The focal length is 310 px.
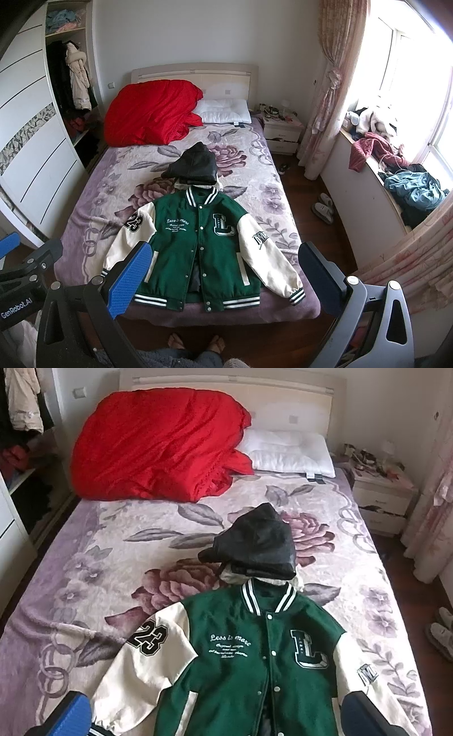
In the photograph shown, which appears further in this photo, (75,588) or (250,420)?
(250,420)

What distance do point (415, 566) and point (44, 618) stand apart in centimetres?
210.3

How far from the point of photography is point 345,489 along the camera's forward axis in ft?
5.292

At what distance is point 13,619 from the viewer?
853mm

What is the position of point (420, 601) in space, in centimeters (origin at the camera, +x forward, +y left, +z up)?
(161.8, -122.7, -25.9)

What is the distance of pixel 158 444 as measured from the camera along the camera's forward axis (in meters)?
1.362

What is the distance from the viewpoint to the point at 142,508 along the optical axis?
132.6 cm

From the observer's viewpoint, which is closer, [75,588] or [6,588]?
[75,588]

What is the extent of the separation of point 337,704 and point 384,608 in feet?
1.449

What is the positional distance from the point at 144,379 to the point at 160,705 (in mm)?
1800

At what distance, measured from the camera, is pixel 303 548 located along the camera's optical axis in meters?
1.196

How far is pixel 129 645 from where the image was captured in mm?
794

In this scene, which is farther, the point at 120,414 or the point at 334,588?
the point at 120,414

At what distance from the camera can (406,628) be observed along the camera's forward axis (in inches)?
57.81

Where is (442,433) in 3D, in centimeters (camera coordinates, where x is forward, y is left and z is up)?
(147.8, -136.3, 82.6)

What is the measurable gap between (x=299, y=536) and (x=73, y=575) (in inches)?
36.01

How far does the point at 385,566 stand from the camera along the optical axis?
71.76 inches

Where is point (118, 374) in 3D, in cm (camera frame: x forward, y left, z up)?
(166.8, 68.1, 120.1)

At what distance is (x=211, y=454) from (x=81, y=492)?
66.6 centimetres

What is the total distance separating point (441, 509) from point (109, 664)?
1.859 m

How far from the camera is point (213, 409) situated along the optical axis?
59.48 inches
